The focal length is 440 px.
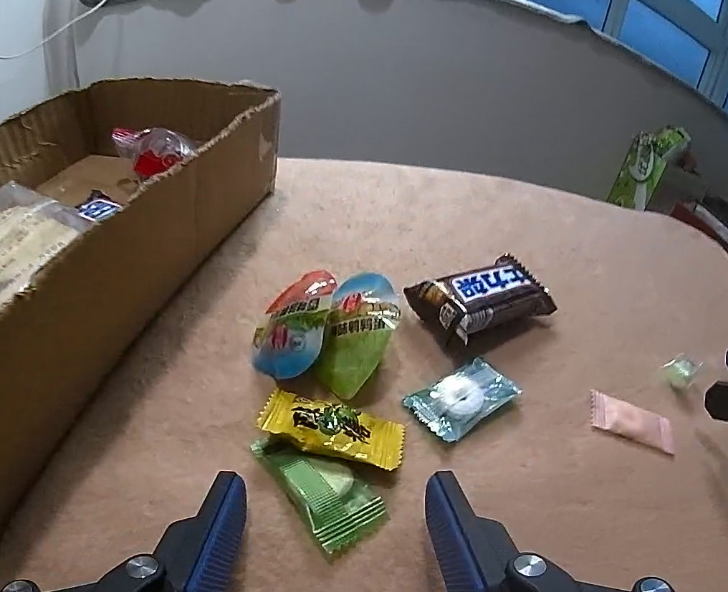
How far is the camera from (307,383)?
15.9cm

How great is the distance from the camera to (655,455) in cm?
16.1

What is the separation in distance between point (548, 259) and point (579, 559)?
0.19 metres

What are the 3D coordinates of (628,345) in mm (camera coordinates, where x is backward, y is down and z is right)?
(-219, 22, 151)

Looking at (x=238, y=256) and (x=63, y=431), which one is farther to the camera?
(x=238, y=256)

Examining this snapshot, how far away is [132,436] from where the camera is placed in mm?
129

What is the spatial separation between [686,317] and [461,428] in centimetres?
23.3

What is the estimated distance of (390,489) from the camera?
0.13 m

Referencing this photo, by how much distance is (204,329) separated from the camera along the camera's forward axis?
0.17 meters

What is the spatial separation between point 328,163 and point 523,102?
1.919ft

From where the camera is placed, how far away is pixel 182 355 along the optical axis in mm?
161

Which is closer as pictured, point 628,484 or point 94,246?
point 94,246

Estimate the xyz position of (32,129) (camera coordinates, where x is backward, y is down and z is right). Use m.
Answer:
(-0.221, -0.124, -0.216)

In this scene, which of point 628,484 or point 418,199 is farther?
point 418,199

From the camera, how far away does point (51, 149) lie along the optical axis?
24.0 centimetres

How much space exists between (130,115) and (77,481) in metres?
0.25

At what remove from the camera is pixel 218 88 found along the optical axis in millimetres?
241

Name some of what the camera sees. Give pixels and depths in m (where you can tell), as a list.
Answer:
- pink sachet (631, 420): 0.172 m
- cardboard box (87, 352): 0.125 m
- chocolate bar (476, 301): 0.184 m
- teal candy (461, 398): 0.163 m
- clear-wrapped green sweet (681, 370)
- green packet (328, 492): 0.123 m
